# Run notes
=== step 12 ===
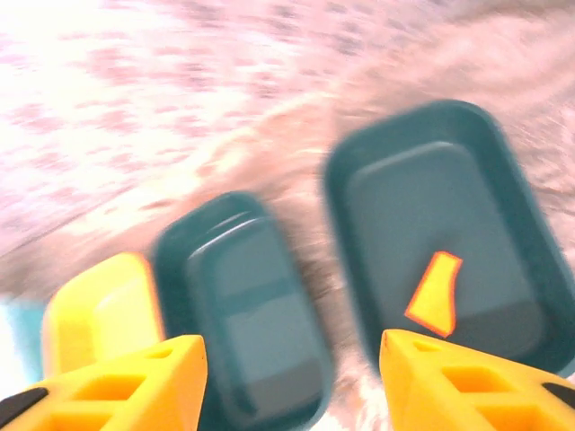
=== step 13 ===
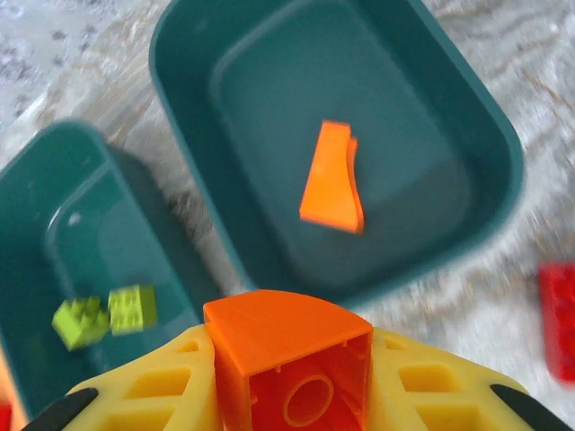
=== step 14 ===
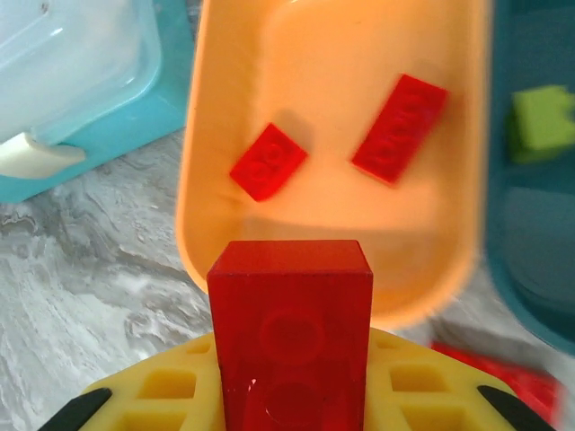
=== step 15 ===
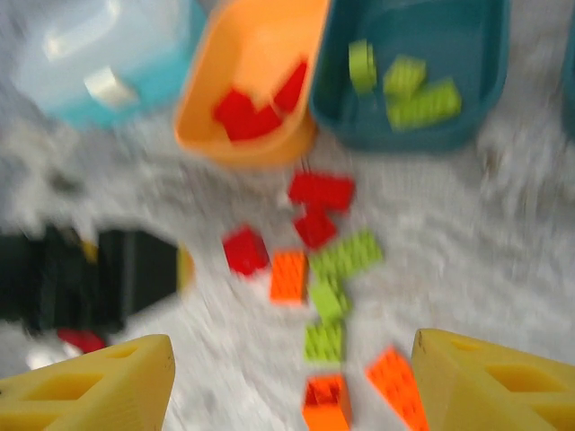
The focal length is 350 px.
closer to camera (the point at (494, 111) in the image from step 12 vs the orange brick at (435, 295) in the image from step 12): the orange brick at (435, 295) in the image from step 12
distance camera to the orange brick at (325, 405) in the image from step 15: 0.269 m
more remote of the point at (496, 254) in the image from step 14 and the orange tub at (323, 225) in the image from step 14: the orange tub at (323, 225) in the image from step 14
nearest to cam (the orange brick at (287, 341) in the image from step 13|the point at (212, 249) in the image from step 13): the orange brick at (287, 341) in the image from step 13
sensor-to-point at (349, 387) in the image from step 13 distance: 0.063 m
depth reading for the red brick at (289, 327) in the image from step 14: 0.066 m
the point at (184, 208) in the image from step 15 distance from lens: 0.435 m
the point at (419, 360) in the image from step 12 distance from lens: 0.072 m
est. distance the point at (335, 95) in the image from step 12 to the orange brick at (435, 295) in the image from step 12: 0.269 m
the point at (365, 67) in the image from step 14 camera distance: 0.246 m
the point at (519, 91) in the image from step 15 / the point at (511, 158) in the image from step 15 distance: 0.071 m
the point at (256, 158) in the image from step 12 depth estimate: 0.463 m
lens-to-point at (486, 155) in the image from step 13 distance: 0.195 m
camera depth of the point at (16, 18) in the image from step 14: 0.195 m
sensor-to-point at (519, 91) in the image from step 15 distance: 0.321 m
